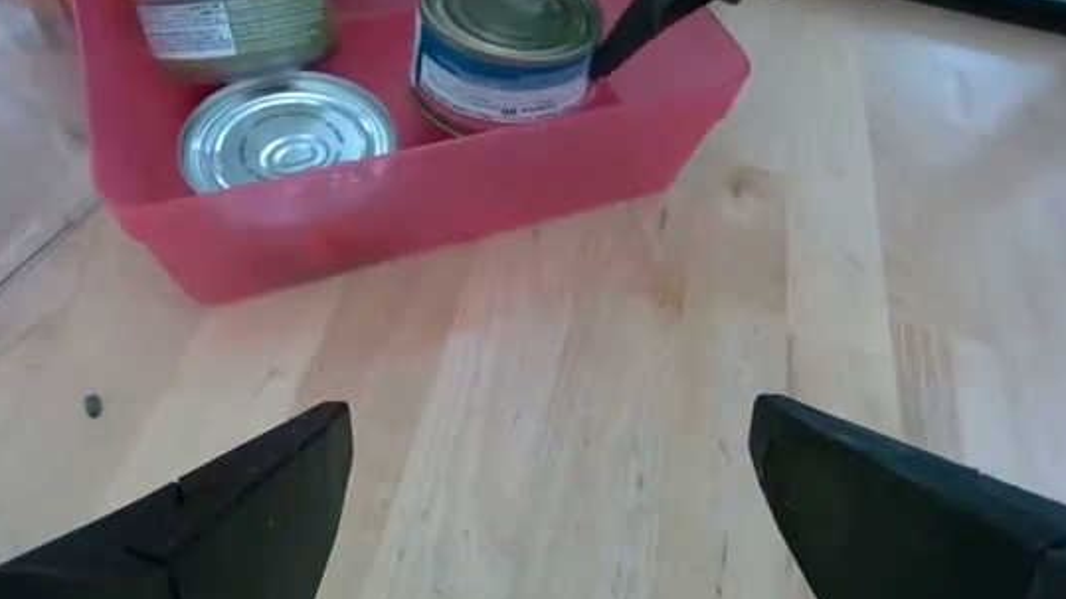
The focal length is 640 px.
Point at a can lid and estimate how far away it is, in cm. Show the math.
Pixel: (279, 125)
Opposite edges: (179, 146), (382, 106)
Size in the image = √((382 − 179)² + (146 − 106)²) = 207 px
Actual size ≈ 8.3 cm
Distance from the camera = focal length × actual size / size in the image = 640 × 8.3 / 207 = 25.7 cm
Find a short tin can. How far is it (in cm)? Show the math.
Pixel: (509, 30)
Opposite edges: (416, 44), (596, 44)
Size in the image = 596 − 416 = 180 px
Actual size ≈ 7.5 cm
Distance from the camera = focal length × actual size / size in the image = 640 × 7.5 / 180 = 26.7 cm
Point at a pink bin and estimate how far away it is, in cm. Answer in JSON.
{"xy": [250, 240], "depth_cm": 22.6}
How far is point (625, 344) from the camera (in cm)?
26.4
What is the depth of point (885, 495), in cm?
7.5
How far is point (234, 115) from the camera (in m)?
0.262
